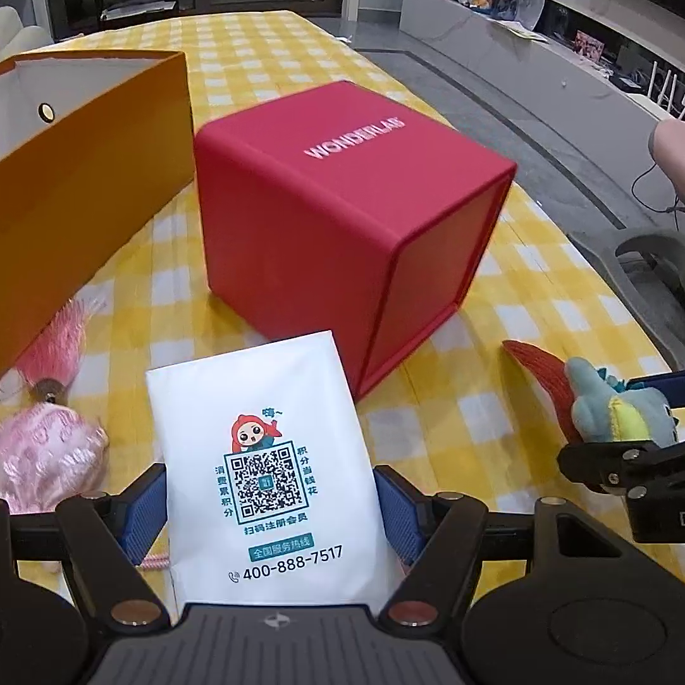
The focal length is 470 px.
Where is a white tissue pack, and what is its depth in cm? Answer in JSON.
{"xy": [275, 518], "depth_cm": 12.4}
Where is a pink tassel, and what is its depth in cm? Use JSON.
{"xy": [50, 361], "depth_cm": 25.3}
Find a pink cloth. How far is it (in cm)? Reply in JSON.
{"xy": [43, 455], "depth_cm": 19.0}
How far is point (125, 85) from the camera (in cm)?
24.4
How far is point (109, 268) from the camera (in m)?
0.300
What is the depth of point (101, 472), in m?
0.214
